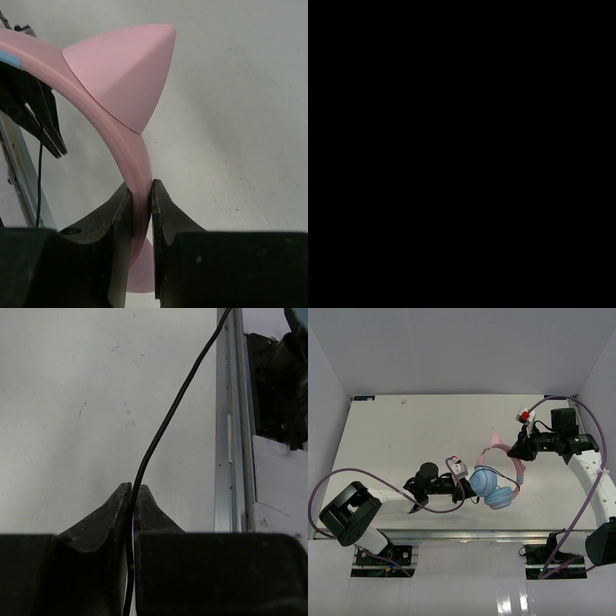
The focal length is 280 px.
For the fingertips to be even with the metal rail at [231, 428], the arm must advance 6.5 inches.
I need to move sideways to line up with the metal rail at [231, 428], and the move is 4.5 inches to the right.
